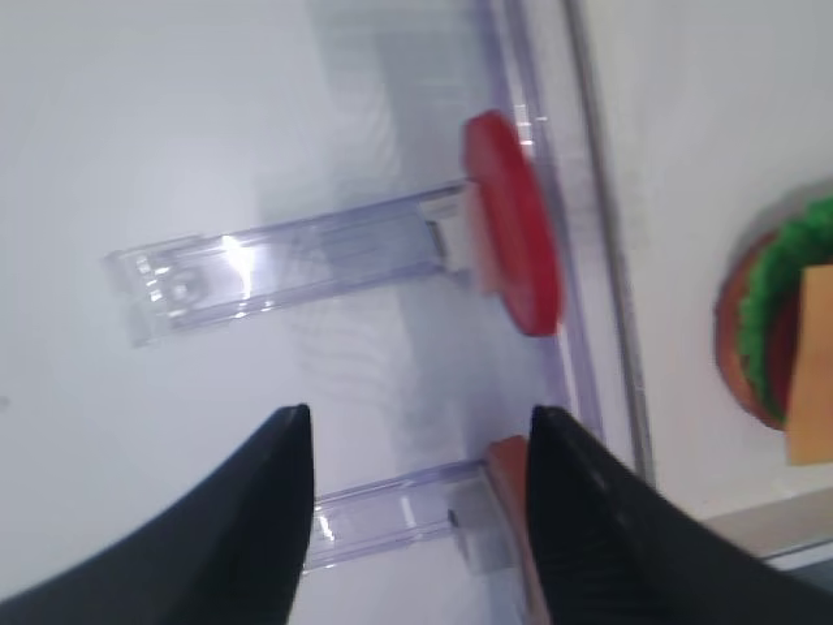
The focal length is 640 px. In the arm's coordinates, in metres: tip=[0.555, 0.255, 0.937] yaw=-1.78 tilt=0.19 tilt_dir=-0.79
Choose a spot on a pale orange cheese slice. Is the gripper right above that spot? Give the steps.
Pale orange cheese slice: pixel (808, 429)
Spot straight below the gripper: (378, 272)
Error right in the picture: about 0.175 m
Error up in the picture: about -0.064 m
Picture right, in the arm's axes = (cos(yaw), sin(yaw)) = (cos(-1.78), sin(-1.78)) = (-0.208, -0.978)
Picture up, in the arm's axes = (-sin(yaw), cos(yaw)) = (0.978, -0.208)
Move = error right * picture right + error up * picture up = 0.175 * (-0.208, -0.978) + (-0.064) * (0.978, -0.208) = (-0.099, -0.158) m
New position = tip + move = (0.555, 0.255) + (-0.099, -0.158) = (0.456, 0.097) m
Distance to move = sqrt((-0.099)^2 + (-0.158)^2) = 0.186 m
Lined up (within 0.02 m)? 0.186 >= 0.02, so no
